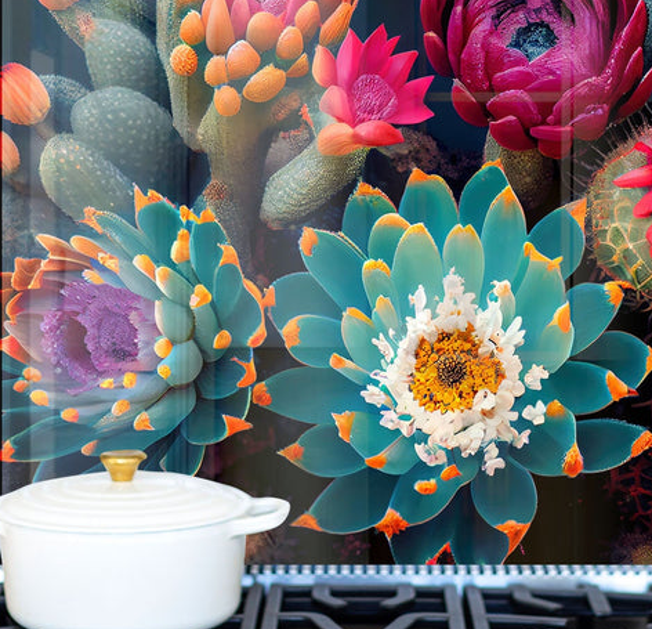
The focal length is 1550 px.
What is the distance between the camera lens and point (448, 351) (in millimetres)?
2090

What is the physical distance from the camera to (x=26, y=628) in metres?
1.83

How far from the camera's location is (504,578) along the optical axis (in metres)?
2.06

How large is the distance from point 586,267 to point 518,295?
10 centimetres

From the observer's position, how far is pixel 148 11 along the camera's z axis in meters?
2.05

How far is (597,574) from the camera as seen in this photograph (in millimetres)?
2054

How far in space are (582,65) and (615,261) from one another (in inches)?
10.4

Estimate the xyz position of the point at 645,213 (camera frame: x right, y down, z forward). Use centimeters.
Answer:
(43, -13, 206)

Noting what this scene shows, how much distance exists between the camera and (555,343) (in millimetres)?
2077

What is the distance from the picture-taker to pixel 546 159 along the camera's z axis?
205 cm

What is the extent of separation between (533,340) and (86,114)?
0.67m

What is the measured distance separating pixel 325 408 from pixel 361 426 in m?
0.05

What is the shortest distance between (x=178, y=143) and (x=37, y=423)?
1.39 ft

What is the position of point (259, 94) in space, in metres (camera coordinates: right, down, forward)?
(-0.09, -0.29, 2.06)

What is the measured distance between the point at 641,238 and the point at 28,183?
82 centimetres

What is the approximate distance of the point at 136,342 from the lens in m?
2.09

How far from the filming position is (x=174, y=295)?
209 centimetres

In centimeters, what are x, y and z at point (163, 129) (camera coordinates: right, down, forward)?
(-22, -25, 207)
